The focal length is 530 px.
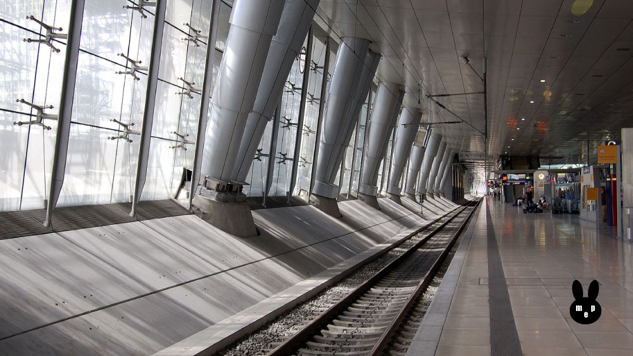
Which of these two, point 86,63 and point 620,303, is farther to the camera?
point 86,63

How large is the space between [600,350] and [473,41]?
49.2 feet

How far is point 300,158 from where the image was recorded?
23.2 metres

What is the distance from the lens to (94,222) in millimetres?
9914

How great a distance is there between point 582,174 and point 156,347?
25960mm

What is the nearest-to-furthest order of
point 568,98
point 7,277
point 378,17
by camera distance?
point 7,277 < point 378,17 < point 568,98

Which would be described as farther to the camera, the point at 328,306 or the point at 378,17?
the point at 378,17

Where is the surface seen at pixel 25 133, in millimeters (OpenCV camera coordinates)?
(-4968, -750, 9055)

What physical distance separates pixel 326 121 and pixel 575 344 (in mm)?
16337

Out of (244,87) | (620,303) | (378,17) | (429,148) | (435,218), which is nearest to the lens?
(620,303)

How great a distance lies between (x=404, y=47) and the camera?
21.7 meters

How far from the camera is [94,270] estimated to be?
27.5 ft

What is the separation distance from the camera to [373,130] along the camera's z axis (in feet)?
97.3

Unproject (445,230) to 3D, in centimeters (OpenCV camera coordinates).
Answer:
(775, 313, 3180)

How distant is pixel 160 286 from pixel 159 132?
5357 mm

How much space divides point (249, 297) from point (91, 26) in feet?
20.0

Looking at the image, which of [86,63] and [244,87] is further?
[244,87]

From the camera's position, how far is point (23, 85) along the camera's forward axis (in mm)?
8859

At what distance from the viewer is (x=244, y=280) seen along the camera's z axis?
1109 cm

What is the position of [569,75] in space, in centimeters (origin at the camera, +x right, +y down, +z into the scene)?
(1086, -442, 2281)

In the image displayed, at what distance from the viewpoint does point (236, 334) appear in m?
7.94

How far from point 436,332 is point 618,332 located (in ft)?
7.44

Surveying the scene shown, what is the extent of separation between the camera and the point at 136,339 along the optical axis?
730cm
